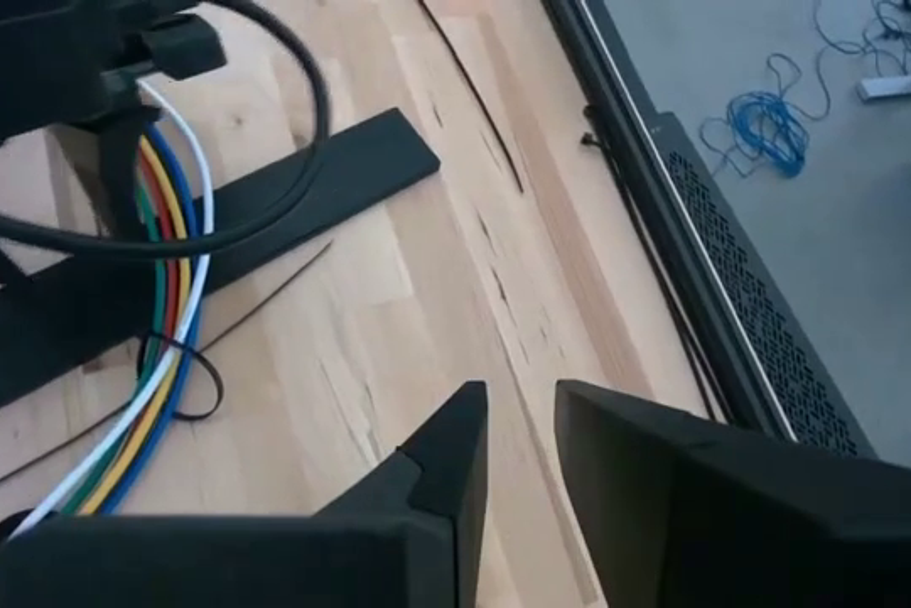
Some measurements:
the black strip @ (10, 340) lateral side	left
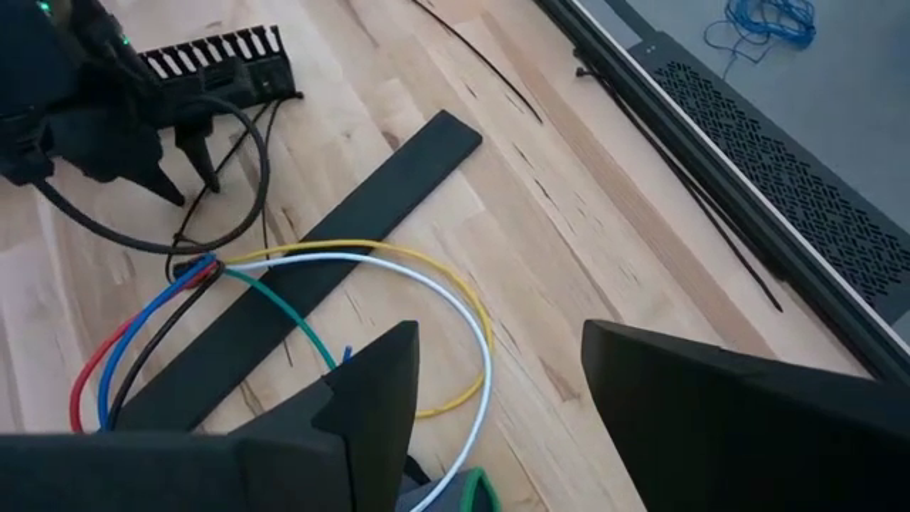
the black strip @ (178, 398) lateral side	left
